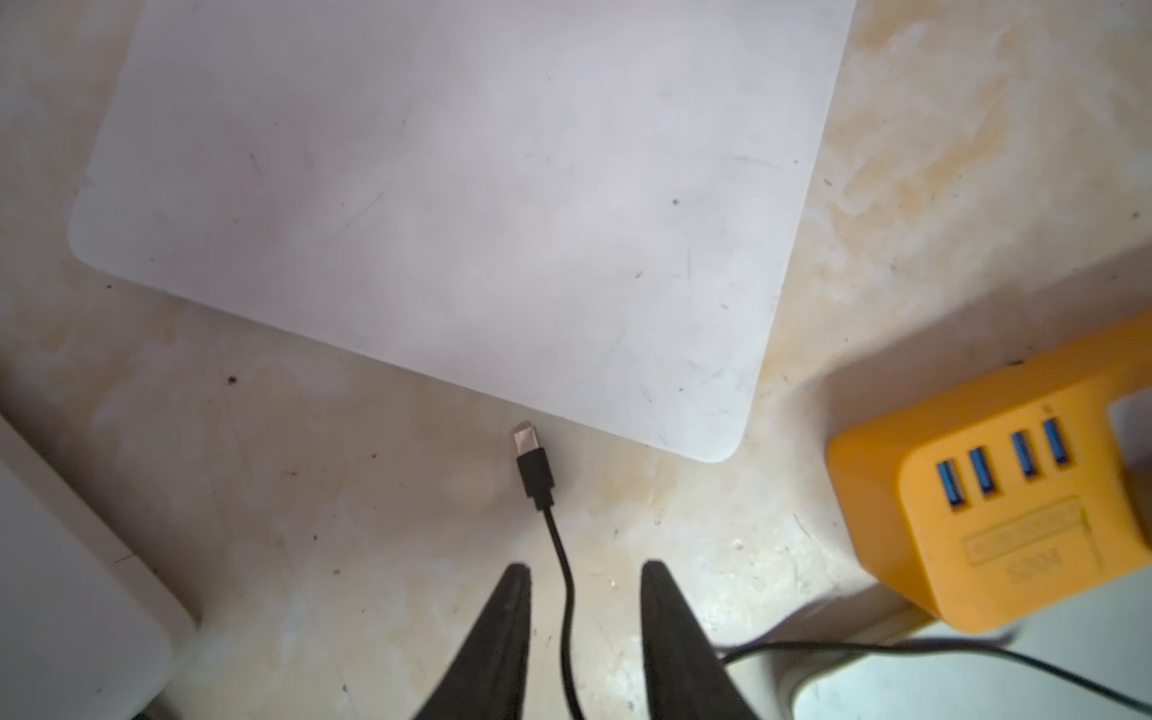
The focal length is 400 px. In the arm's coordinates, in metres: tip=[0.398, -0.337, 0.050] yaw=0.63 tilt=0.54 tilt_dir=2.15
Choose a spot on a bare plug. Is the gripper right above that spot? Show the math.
Bare plug: at (531, 458)
Spot straight below the gripper: (577, 526)
Gap right in the picture ≈ -0.014 m
Gap up in the picture ≈ 0.022 m
Picture right, in the arm's axes = (cos(yaw), sin(yaw)) = (cos(0.63), sin(0.63)) = (0.808, 0.589)
Picture up, in the arm's axes = (-sin(yaw), cos(yaw)) = (-0.589, 0.808)
Move = gap right * picture right + gap up * picture up = -0.014 * (0.808, 0.589) + 0.022 * (-0.589, 0.808) = (-0.024, 0.010) m
New position = tip + move = (0.398, -0.337) + (-0.024, 0.010) = (0.374, -0.327) m
Length of the move = sqrt((-0.024)^2 + 0.010^2) = 0.026 m
Lined up (within 0.02 m)? 0.026 >= 0.02, so no
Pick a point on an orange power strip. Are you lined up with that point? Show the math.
Orange power strip: at (998, 511)
Spot straight below the gripper: (577, 526)
Gap right in the picture ≈ 0.112 m
Gap up in the picture ≈ 0.011 m
Picture right, in the arm's axes = (cos(yaw), sin(yaw)) = (cos(0.63), sin(0.63)) = (0.808, 0.589)
Picture up, in the arm's axes = (-sin(yaw), cos(yaw)) = (-0.589, 0.808)
Move = gap right * picture right + gap up * picture up = 0.112 * (0.808, 0.589) + 0.011 * (-0.589, 0.808) = (0.084, 0.075) m
New position = tip + move = (0.398, -0.337) + (0.084, 0.075) = (0.482, -0.262) m
Length of the move = sqrt(0.084^2 + 0.075^2) = 0.113 m
Lined up (within 0.02 m)? 0.113 >= 0.02, so no
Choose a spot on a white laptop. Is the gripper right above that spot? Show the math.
White laptop: at (468, 218)
Spot straight below the gripper: (577, 526)
Gap right in the picture ≈ -0.034 m
Gap up in the picture ≈ 0.091 m
Picture right, in the arm's axes = (cos(yaw), sin(yaw)) = (cos(0.63), sin(0.63)) = (0.808, 0.589)
Picture up, in the arm's axes = (-sin(yaw), cos(yaw)) = (-0.589, 0.808)
Move = gap right * picture right + gap up * picture up = -0.034 * (0.808, 0.589) + 0.091 * (-0.589, 0.808) = (-0.081, 0.054) m
New position = tip + move = (0.398, -0.337) + (-0.081, 0.054) = (0.317, -0.283) m
Length of the move = sqrt((-0.081)^2 + 0.054^2) = 0.097 m
Lined up (within 0.02 m)? 0.097 >= 0.02, so no
